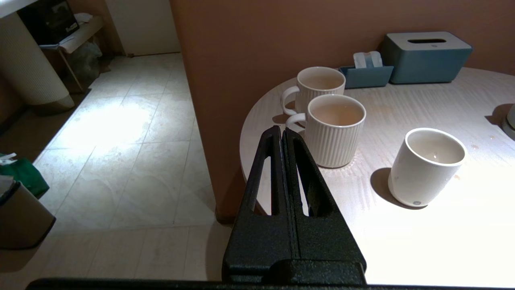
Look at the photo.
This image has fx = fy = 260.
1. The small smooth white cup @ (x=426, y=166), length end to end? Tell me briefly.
Best guess, 12 centimeters.
